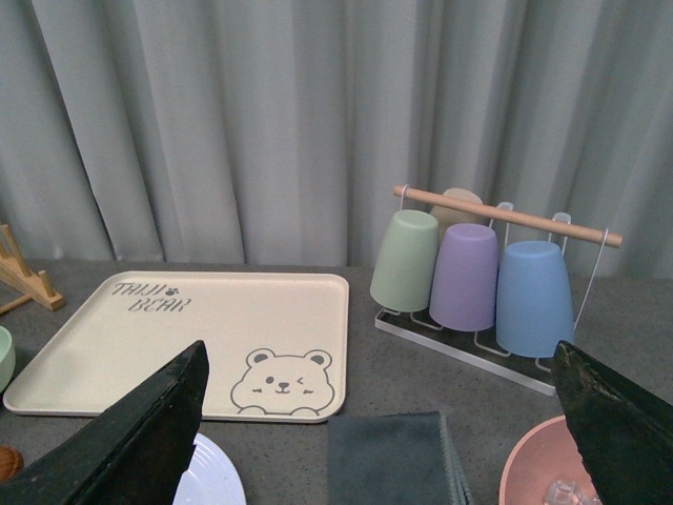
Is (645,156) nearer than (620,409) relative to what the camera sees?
No

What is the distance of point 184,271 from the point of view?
0.69 metres

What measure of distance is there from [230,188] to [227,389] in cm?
31.9

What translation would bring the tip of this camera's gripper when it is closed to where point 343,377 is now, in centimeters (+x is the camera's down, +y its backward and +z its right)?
(11.5, -38.3, -0.1)

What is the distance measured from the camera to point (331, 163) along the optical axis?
62.6 centimetres

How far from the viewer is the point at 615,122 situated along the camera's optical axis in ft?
1.96

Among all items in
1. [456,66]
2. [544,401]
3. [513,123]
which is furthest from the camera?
[513,123]

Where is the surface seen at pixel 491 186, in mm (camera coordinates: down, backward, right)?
(-114, -672, 249)

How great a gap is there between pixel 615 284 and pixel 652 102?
0.891 feet

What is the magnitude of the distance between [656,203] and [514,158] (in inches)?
8.85

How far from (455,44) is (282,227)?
0.37 meters

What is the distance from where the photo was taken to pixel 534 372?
18.83 inches

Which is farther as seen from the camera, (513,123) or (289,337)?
(513,123)

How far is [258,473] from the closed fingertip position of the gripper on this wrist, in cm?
34.9

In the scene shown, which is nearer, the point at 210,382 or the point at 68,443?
the point at 68,443

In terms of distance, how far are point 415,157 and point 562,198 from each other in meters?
0.24

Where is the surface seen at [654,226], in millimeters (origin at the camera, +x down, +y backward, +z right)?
(-49, -653, 500)

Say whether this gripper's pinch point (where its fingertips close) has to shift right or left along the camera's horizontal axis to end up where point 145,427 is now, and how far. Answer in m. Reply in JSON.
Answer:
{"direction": "left", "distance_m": 0.041}

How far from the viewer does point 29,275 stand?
627 millimetres

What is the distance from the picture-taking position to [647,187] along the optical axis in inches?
23.99

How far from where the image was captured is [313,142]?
601 mm

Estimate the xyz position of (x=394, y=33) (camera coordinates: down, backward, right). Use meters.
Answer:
(-0.290, -0.538, 0.075)

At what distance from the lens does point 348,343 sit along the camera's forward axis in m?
0.54

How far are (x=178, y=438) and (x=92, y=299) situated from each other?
2.061 ft

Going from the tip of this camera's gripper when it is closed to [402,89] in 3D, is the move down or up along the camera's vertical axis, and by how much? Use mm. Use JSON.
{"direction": "up", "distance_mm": 252}

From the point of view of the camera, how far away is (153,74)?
0.54 metres

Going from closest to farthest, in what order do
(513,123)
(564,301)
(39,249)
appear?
(564,301)
(513,123)
(39,249)
